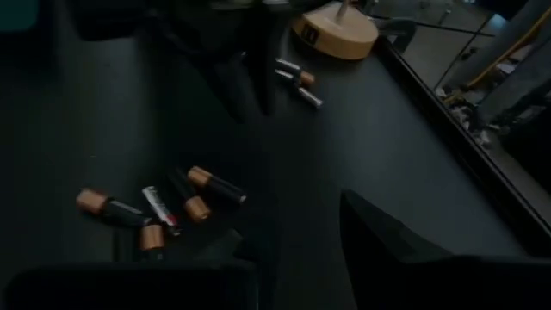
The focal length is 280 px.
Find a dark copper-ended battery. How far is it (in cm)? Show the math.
Location: (203, 179)
Opposite edges: (188, 171), (244, 199)
Apparent size = √((244 - 188)² + (199 - 171)²) = 63 px
True size ≈ 5.2 cm
Distance = focal length × true size / apparent size = 280 × 5.2 / 63 = 23.1 cm
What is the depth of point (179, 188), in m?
0.220
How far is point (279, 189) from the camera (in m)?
0.253
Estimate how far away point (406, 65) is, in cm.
45.8
